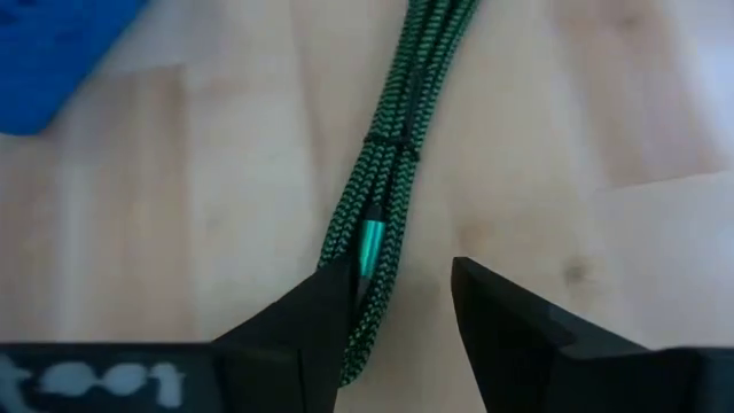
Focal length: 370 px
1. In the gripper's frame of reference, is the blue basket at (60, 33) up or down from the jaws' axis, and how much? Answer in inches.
2.7 in up
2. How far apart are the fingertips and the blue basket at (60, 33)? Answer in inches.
approx. 5.3 in
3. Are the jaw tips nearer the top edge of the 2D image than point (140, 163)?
no
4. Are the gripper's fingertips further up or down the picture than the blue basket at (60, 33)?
down
